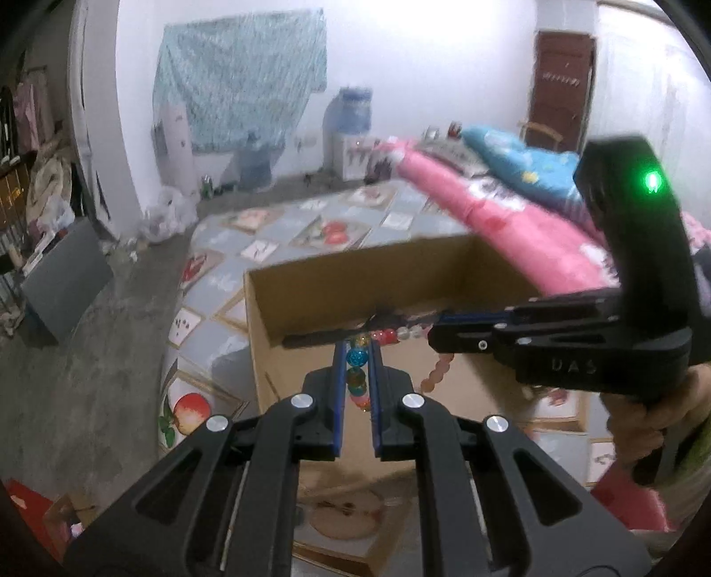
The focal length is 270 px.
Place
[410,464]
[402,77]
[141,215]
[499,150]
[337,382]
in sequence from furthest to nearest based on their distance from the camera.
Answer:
[402,77] → [141,215] → [499,150] → [410,464] → [337,382]

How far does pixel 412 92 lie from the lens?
6.125 feet

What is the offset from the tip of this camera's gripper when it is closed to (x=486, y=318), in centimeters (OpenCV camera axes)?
(7.5, -1.5, 1.4)

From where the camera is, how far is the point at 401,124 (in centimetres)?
204.5

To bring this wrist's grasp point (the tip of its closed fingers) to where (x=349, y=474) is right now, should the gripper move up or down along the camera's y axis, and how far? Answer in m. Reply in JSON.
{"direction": "down", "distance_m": 0.149}

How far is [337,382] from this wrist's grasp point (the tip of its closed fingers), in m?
0.041

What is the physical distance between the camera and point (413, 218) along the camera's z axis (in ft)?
1.884

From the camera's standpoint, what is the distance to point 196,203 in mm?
1758

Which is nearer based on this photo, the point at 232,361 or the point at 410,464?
the point at 410,464

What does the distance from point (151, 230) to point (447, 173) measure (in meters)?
1.645

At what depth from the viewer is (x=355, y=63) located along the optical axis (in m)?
1.604

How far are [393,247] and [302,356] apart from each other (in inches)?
6.72

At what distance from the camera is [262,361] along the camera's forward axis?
227 millimetres

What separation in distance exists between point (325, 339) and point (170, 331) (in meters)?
0.241

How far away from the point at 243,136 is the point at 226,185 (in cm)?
42.4

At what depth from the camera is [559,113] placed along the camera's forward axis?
72.65 inches

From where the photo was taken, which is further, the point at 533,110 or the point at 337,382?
the point at 533,110

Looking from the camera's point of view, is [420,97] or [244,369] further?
[420,97]

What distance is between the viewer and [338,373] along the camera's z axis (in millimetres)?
95

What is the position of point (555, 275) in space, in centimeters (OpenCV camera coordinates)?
(36.4, -1.4, 40.7)

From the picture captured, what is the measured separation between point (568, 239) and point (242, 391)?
73.2 cm

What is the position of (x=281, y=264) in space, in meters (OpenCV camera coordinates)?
(-0.081, -0.020, 0.279)

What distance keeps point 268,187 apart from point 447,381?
2.028 m

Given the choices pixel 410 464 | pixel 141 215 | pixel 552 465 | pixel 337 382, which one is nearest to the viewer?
pixel 552 465

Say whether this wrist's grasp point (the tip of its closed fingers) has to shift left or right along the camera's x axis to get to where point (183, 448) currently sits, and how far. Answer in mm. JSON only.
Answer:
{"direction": "left", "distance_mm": 46}

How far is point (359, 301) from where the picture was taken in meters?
0.352

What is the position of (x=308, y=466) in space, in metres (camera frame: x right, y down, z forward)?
(-0.048, 0.178, 0.218)
